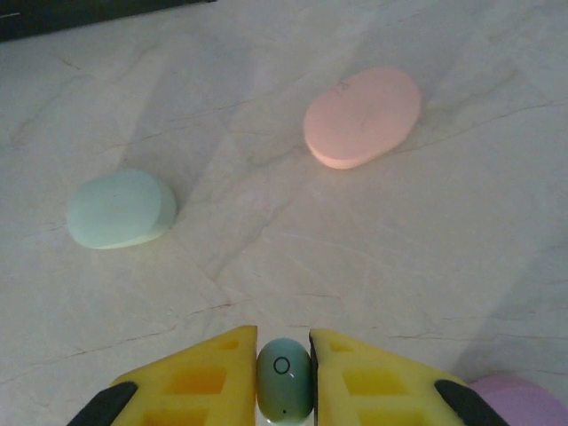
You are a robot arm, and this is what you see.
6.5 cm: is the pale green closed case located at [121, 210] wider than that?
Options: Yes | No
No
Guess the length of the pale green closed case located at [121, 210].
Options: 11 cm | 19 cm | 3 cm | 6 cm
6 cm
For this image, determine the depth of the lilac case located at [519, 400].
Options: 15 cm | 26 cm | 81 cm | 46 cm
15 cm
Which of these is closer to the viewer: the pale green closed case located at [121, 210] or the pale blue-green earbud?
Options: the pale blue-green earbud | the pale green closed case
the pale blue-green earbud
